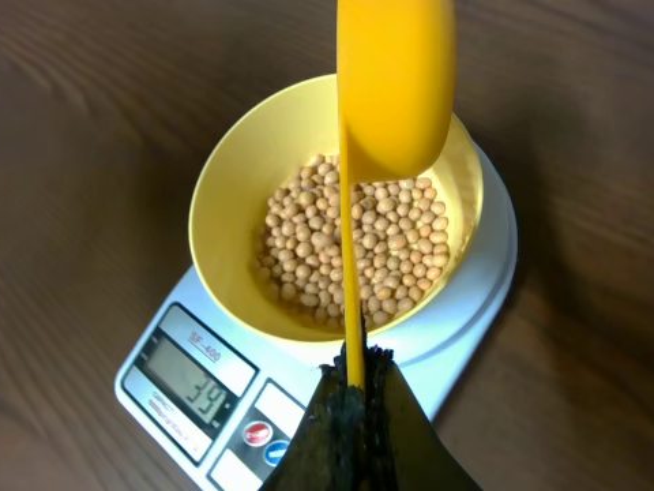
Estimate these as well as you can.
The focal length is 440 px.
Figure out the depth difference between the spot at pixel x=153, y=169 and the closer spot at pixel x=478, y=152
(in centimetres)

11

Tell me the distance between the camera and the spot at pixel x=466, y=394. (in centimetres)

21

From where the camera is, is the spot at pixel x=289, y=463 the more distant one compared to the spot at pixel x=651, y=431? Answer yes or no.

No.

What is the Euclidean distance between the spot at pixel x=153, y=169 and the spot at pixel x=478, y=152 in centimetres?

23

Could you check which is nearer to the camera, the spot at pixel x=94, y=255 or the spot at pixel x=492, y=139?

spot at pixel x=492, y=139

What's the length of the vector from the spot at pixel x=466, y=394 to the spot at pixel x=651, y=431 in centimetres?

8

